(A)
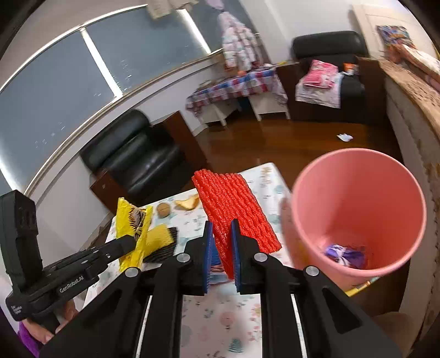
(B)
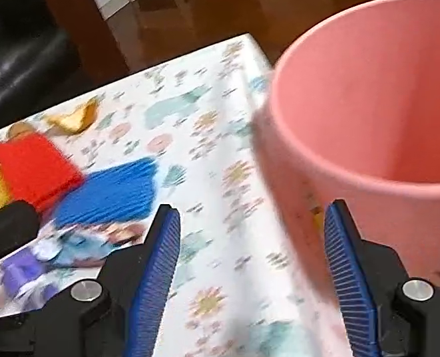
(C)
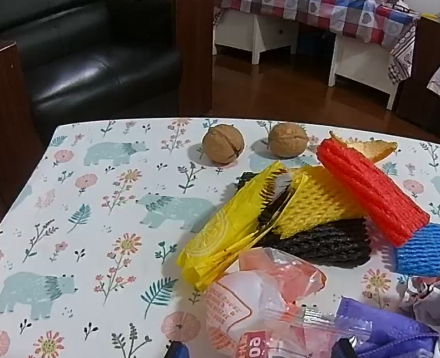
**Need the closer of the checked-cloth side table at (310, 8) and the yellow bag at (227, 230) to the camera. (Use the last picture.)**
The yellow bag.

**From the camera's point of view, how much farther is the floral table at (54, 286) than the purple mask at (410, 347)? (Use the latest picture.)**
About 7.0 centimeters.

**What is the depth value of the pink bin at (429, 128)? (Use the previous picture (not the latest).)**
About 36.9 centimeters.

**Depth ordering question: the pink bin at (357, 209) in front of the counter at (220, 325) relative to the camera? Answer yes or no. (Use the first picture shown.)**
No.

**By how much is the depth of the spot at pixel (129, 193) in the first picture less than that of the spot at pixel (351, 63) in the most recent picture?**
60.7 centimeters.

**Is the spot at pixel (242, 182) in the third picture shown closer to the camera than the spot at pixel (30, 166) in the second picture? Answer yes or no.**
Yes.

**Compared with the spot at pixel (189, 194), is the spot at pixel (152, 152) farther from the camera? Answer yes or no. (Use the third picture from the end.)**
Yes.

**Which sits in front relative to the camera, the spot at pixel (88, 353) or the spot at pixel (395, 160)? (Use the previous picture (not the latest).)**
The spot at pixel (88, 353).

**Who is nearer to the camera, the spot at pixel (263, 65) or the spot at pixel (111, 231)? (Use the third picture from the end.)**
The spot at pixel (111, 231).

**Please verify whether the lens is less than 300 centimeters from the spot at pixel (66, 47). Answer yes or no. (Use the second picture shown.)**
Yes.

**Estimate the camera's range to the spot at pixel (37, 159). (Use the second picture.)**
About 32.7 centimeters.

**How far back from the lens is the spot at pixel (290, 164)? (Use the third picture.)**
About 31.5 centimeters.

